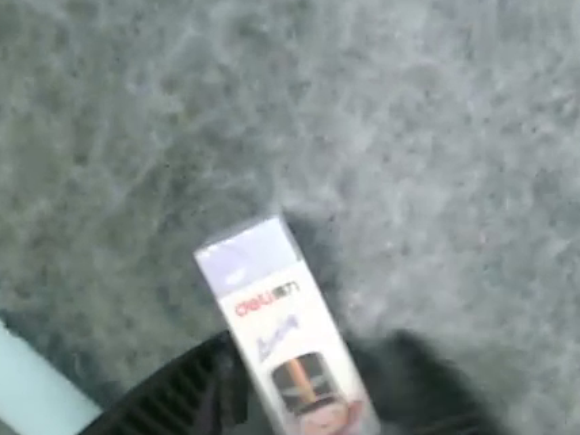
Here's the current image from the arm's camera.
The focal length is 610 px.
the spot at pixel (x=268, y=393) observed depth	0.117 meters
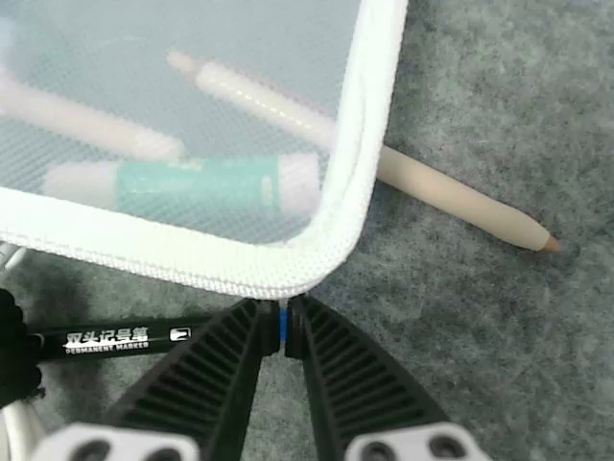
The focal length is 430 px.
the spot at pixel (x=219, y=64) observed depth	0.151 meters
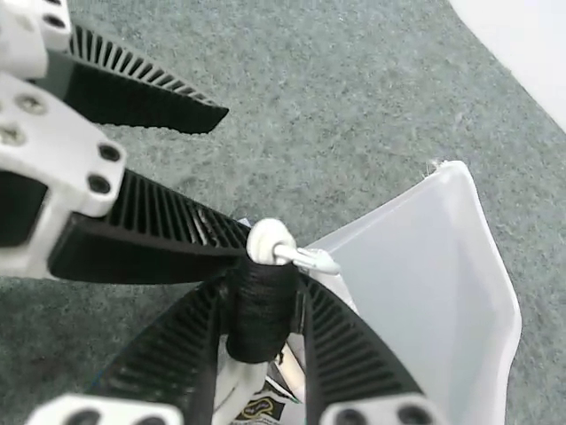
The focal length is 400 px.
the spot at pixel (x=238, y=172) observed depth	0.301 meters
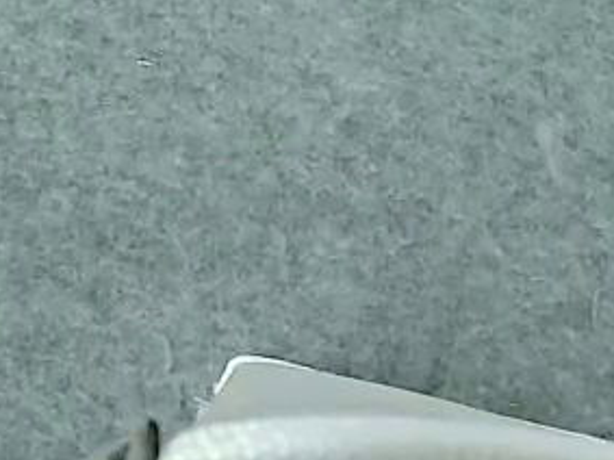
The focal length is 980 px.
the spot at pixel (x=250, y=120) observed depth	0.342 meters
